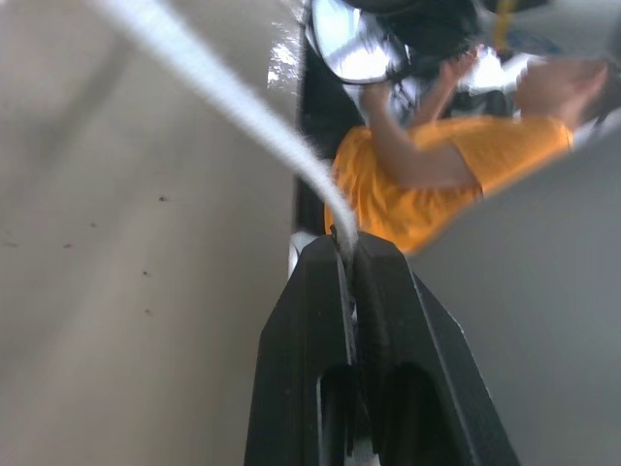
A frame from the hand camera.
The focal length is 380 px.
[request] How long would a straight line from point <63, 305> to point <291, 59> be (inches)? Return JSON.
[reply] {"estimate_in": 8.6}
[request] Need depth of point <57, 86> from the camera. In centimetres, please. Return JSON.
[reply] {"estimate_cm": 11.2}
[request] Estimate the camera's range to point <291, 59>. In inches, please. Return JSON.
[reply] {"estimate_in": 10.2}
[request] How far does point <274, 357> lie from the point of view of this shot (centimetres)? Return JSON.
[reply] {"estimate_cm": 6.1}
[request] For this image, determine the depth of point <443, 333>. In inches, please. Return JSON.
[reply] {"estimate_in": 2.5}
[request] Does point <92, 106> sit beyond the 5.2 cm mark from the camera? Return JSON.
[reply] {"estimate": true}
